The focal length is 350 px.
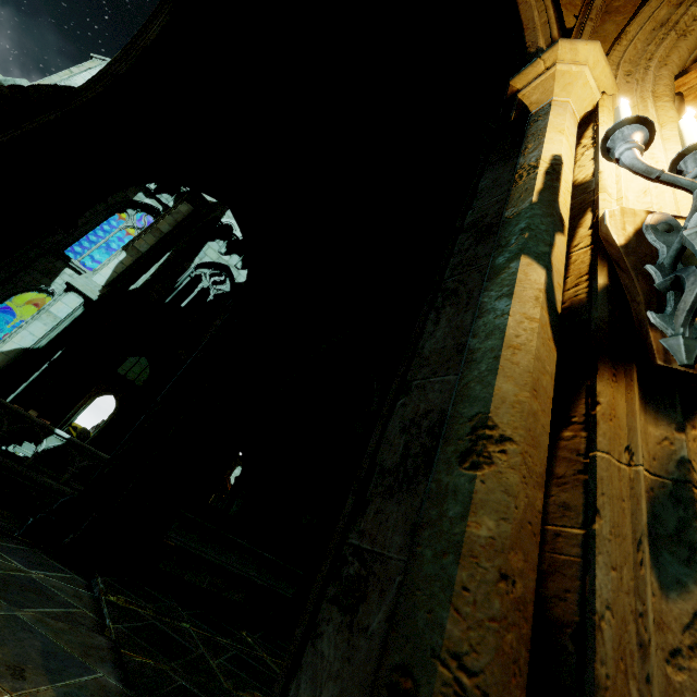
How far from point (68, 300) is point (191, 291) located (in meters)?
16.2

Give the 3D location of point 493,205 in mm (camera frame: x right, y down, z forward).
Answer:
(771, -759, 1848)

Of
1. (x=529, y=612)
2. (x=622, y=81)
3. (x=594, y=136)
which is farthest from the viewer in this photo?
(x=622, y=81)

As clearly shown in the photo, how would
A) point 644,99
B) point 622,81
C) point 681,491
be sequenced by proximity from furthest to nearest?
point 622,81 > point 644,99 > point 681,491

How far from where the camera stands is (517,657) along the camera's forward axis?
55 cm

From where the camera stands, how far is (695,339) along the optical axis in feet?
2.49

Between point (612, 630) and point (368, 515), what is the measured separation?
618 millimetres

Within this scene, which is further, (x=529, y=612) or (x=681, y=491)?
(x=681, y=491)

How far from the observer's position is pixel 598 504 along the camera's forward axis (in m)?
0.64

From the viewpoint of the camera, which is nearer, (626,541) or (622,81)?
(626,541)

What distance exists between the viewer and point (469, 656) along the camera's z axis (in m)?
0.51

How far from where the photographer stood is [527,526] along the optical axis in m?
0.65

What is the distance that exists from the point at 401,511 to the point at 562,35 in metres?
2.86

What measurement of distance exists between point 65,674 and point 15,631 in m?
0.35

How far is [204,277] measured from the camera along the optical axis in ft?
67.4

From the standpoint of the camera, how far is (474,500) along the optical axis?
25.2 inches

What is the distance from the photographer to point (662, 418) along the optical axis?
773 mm

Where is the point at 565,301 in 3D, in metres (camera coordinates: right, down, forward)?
(0.66, -0.14, 1.07)

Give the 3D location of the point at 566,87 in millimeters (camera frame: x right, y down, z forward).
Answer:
(1073, -1281, 1712)

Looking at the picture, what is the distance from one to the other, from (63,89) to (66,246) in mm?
16675

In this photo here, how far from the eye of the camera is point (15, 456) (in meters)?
10.7

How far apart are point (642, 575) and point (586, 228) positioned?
1075 mm
